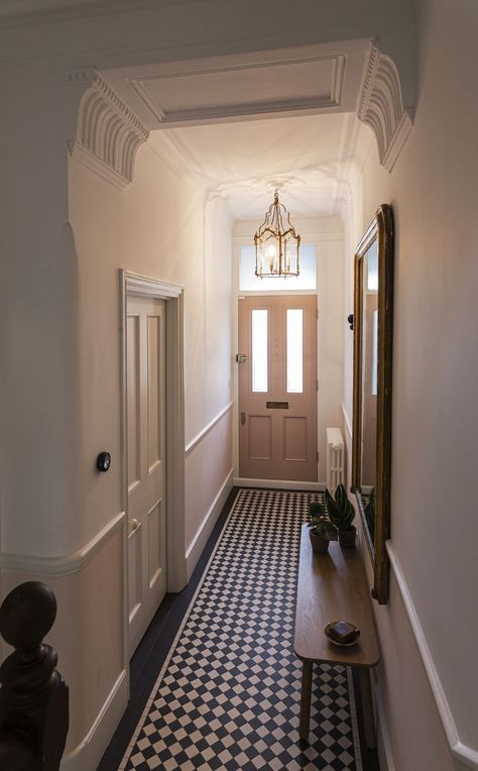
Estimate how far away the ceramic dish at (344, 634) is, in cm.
193.8
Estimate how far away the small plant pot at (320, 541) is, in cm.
266.2
